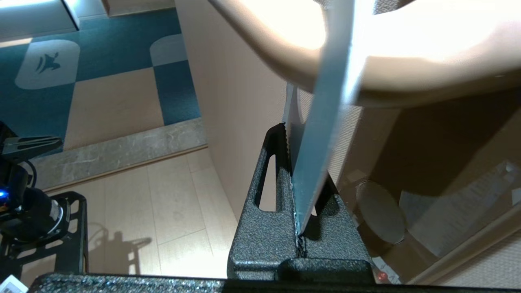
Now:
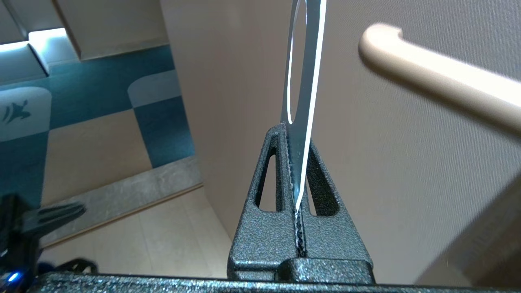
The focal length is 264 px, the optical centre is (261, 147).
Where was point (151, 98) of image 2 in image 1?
[171, 58]
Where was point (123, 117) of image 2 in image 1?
[142, 74]
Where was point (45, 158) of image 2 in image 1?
[69, 107]
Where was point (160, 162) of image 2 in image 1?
[172, 121]
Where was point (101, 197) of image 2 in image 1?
[115, 147]
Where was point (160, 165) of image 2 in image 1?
[171, 123]
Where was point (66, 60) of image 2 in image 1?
[96, 16]
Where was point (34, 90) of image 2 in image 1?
[65, 43]
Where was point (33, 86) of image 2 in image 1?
[64, 39]
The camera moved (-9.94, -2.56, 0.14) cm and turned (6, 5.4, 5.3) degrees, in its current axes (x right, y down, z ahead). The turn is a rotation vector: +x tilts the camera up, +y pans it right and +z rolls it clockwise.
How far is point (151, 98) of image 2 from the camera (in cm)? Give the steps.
Same point in image 1: (171, 58)
Lens distortion: small
With the camera's turn undone = (171, 58) rotated by (-6, -5.4, -5.3) degrees = (138, 95)
Shift in x = 138 − 151 = -13 px
Pixels from centre = 138 − 261 = -123 px
Depth = (focal length × move right − pixels from centre × move ahead) / shift = (264 × (-9.94) − (-123) × 0.14) / (-13) = (-2624.16 − (-17.22)) / (-13) = -2606.94 / (-13) = 200.5 cm
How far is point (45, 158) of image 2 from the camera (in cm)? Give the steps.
Same point in image 1: (69, 107)
Lens distortion: small
With the camera's turn undone = (69, 107) rotated by (-6, -5.4, -5.3) degrees = (28, 153)
Shift in x = 28 − 45 = -17 px
Pixels from centre = 28 − 261 = -233 px
Depth = (focal length × move right − pixels from centre × move ahead) / shift = (264 × (-9.94) − (-233) × 0.14) / (-17) = (-2624.16 − (-32.62)) / (-17) = -2591.54 / (-17) = 152.4 cm
